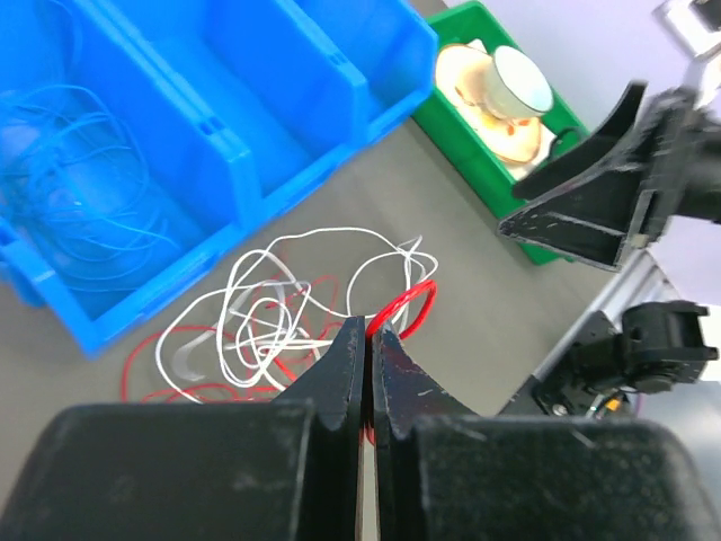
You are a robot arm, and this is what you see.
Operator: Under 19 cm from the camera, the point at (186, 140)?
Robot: no
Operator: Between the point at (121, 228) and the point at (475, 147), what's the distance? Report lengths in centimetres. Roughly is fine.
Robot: Approximately 41 cm.
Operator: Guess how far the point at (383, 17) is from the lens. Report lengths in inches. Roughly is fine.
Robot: Estimated at 20 in.
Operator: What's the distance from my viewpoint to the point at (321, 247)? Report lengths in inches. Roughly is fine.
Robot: 18 in or so.
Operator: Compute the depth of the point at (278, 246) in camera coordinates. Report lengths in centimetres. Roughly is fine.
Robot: I'd say 43 cm.
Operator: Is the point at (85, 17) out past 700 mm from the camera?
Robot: no
